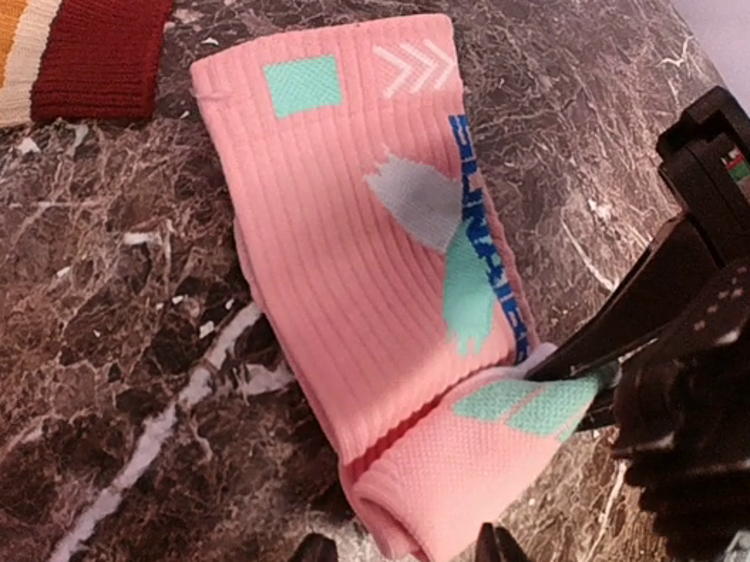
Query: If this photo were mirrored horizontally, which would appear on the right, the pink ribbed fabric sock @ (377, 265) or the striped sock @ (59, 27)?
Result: The striped sock.
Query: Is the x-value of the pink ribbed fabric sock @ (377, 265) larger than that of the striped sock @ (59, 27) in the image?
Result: Yes.
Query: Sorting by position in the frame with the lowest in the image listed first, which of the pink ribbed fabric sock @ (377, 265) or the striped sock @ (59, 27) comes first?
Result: The pink ribbed fabric sock.
